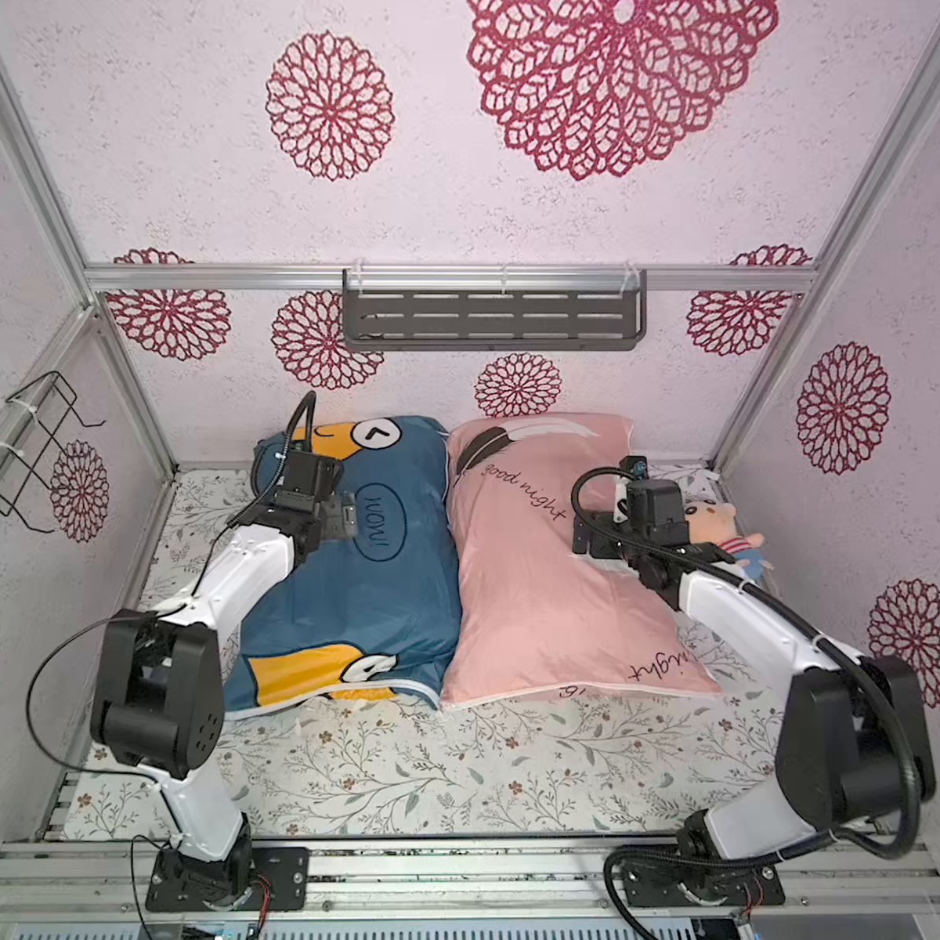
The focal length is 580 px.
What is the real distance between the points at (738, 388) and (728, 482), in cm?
22.4
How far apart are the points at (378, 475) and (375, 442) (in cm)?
8.6
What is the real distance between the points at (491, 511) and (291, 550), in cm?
42.1
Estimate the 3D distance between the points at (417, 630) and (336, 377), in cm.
52.1
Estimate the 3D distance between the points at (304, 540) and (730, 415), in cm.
95.9
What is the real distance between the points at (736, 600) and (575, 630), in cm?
29.9
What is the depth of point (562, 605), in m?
0.858
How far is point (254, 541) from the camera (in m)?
0.622
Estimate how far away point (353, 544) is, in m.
1.018
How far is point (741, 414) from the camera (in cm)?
116.3
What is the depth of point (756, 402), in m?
1.130
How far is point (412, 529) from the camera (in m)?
1.031
